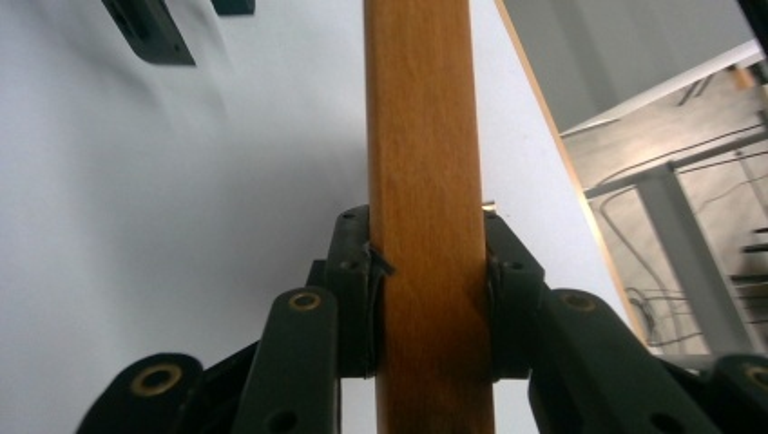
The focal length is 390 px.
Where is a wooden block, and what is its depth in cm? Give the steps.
Position in the image: (422, 181)
Opposite edges: (371, 219), (481, 214)
Size in the image = √((481 - 371)² + (219 - 214)²) = 110 px
Actual size ≈ 2.4 cm
Depth = focal length × actual size / size in the image = 390 × 2.4 / 110 = 8.5 cm
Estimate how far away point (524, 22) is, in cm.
169.1
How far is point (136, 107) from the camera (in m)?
0.185
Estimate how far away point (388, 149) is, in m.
0.084
